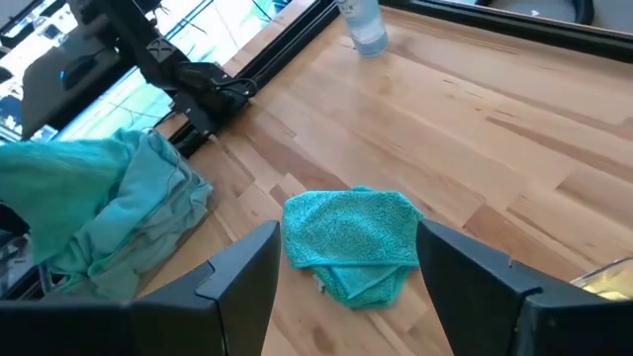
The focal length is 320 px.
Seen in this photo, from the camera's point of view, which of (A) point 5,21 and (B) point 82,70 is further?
(A) point 5,21

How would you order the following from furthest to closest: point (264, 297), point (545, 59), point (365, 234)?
point (545, 59)
point (365, 234)
point (264, 297)

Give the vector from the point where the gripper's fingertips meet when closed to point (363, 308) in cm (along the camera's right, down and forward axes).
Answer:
(3.5, 12.4, 24.5)

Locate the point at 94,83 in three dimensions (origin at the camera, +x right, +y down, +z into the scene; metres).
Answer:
(-0.684, -0.287, 0.951)

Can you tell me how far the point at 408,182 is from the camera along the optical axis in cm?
41.0

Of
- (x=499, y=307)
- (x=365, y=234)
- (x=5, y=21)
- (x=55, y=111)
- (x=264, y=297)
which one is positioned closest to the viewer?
(x=499, y=307)

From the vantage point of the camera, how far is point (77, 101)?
37.39 inches

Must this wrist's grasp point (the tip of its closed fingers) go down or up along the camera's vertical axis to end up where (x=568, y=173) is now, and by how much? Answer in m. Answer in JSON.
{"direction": "up", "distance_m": 0.025}

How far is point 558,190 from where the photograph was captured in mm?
334

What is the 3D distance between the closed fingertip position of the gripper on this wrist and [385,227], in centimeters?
26.8

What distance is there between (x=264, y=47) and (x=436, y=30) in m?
0.354

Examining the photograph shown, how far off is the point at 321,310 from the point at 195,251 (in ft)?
0.788

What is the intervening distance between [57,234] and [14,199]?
7.1 centimetres

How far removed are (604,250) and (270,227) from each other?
13.45 inches

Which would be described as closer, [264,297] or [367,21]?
[264,297]

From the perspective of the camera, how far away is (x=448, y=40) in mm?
505

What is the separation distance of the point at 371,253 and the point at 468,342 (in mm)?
286

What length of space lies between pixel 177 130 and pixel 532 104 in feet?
2.127

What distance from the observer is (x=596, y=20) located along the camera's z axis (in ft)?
4.634

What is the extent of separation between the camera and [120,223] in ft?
1.447

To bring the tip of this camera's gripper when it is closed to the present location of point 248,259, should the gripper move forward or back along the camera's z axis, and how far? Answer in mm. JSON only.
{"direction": "back", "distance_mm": 35}

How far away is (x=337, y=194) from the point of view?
416mm

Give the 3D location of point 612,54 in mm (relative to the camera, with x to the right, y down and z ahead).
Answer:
(344, -147, 377)

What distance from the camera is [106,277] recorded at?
1.520 feet

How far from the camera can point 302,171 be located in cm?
49.4

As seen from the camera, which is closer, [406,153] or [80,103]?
[406,153]

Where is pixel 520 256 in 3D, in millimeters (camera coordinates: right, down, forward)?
(198, 77, 318)
